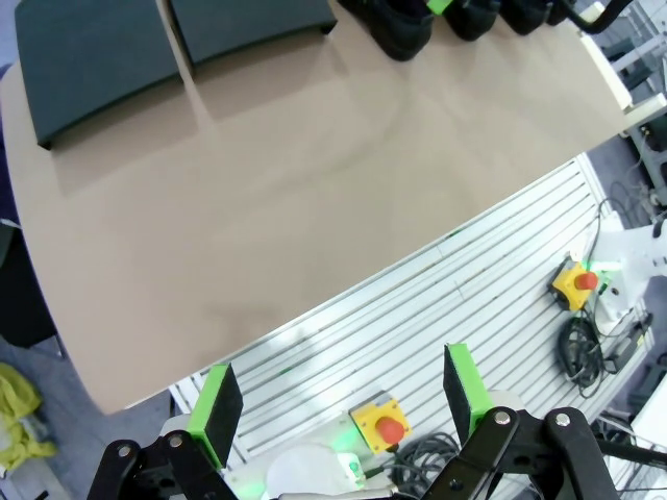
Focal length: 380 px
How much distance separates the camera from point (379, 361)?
634 millimetres
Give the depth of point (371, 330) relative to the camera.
636 millimetres
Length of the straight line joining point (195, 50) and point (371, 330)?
512 millimetres
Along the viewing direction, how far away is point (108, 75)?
382 millimetres
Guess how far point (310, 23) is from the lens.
459 millimetres
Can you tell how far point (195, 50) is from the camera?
418 millimetres
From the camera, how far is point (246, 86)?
495 millimetres
